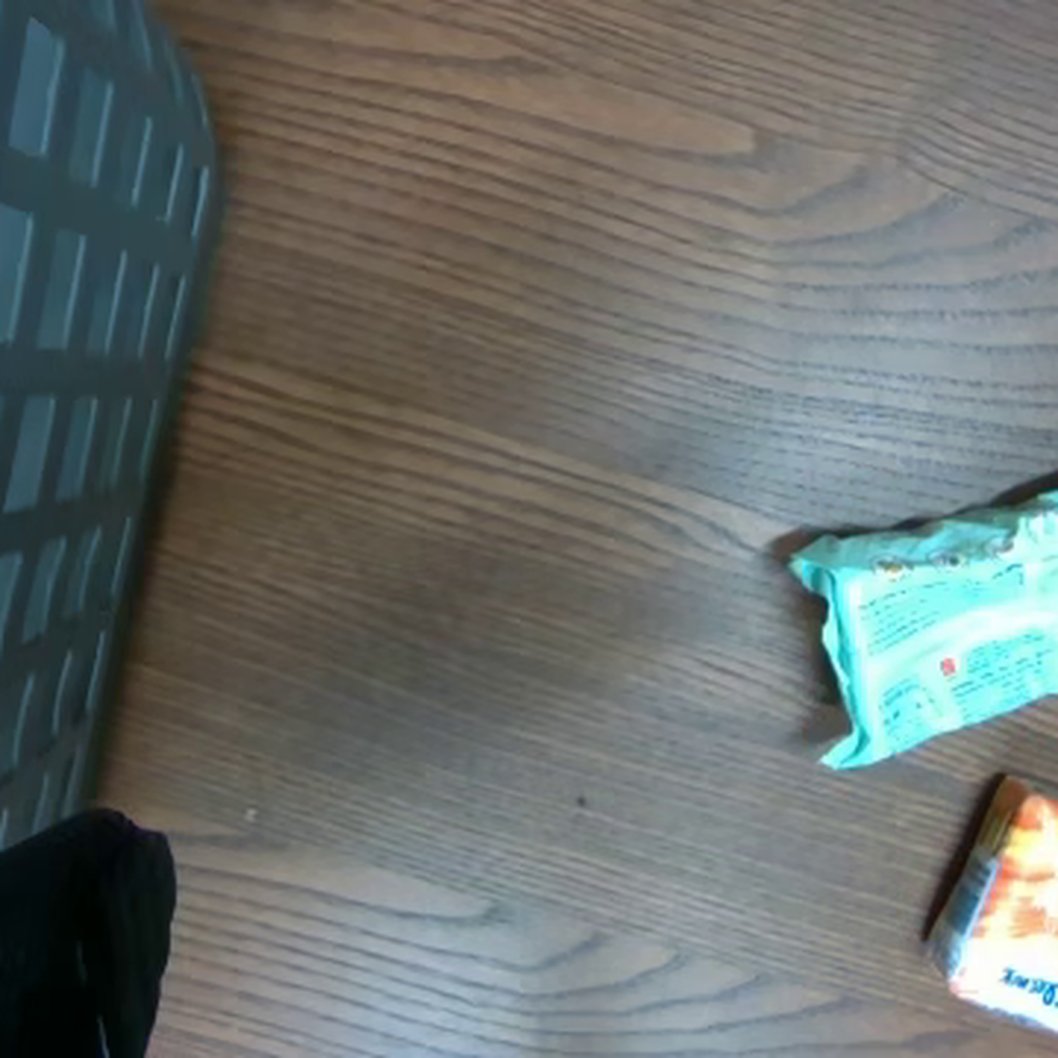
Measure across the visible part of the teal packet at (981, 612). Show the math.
True size ≈ 6.8 cm
Edge pixels: (958, 516), (1006, 710)
Size in the image = √((1006 - 958)² + (710 - 516)²) = 200 px
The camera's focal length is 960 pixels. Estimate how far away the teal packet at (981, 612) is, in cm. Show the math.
Distance from the camera = focal length · true size / size in the image = 960 · 6.8 / 200 = 32.6 cm
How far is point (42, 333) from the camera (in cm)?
20.2
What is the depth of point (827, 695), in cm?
34.0
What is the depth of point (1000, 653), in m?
0.32
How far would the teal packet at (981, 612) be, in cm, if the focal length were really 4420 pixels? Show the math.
Distance from the camera = focal length · true size / size in the image = 4420 · 6.8 / 200 = 150.3 cm
